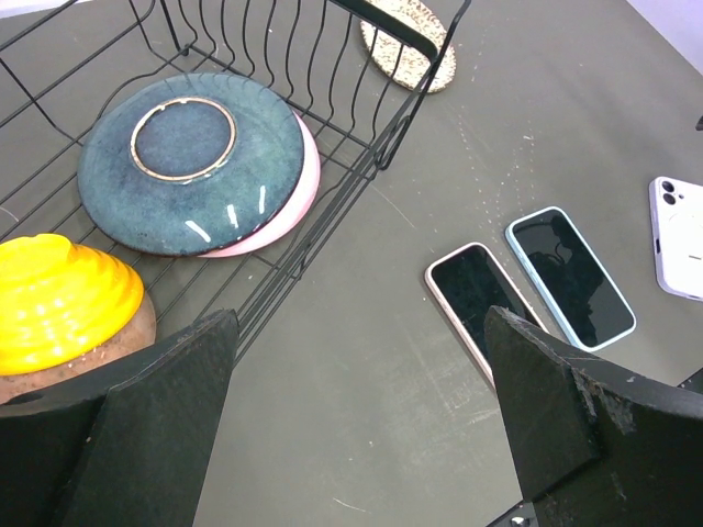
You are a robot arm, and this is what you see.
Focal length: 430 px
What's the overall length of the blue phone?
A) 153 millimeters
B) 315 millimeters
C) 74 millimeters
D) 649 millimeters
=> A)
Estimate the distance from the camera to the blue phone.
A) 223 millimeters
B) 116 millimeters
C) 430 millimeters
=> C)
